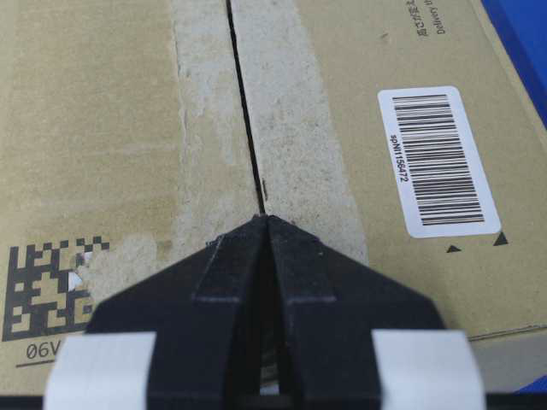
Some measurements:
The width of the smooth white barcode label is 1 inch.
